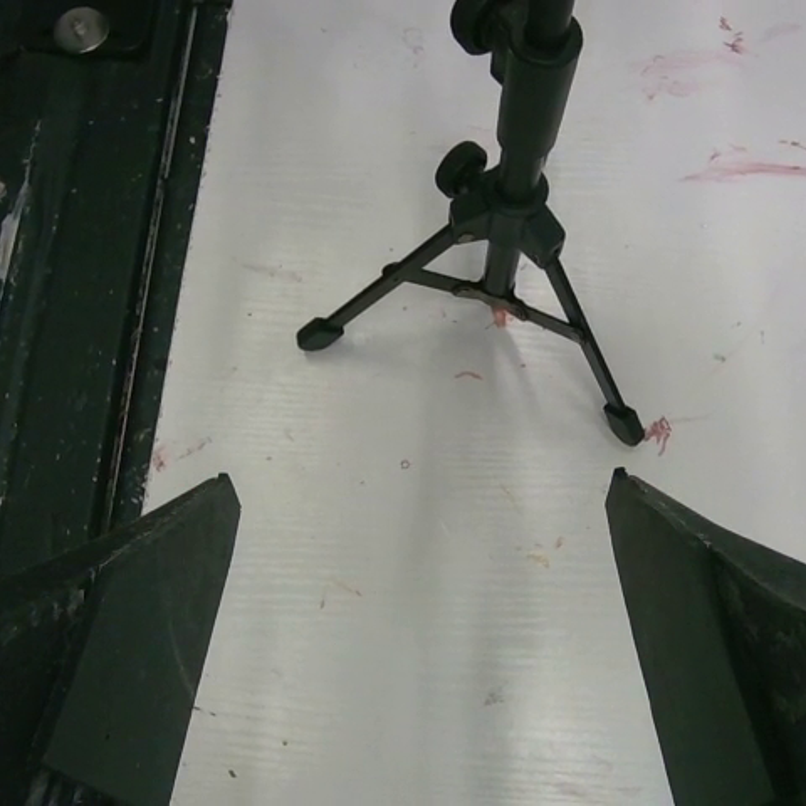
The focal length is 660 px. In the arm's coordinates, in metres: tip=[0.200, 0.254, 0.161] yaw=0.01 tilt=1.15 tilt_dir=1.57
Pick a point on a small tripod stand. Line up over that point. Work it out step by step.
Small tripod stand: at (531, 37)
Spot straight below the gripper: (425, 544)
Offset right in the picture ≈ 0.027 m
Offset up in the picture ≈ 0.109 m
Picture right, in the arm's axes = (cos(yaw), sin(yaw)) = (cos(0.01), sin(0.01)) = (1.000, 0.010)
Picture up, in the arm's axes = (-sin(yaw), cos(yaw)) = (-0.010, 1.000)
Move = offset right × picture right + offset up × picture up = 0.027 × (1.000, 0.010) + 0.109 × (-0.010, 1.000) = (0.026, 0.109) m
Goal = tip + move = (0.200, 0.254) + (0.026, 0.109) = (0.226, 0.363) m
Length of the move = √(0.026² + 0.109²) = 0.112 m
Lined up to begin with (within 0.02 m)? 0.112 ≥ 0.02, so no
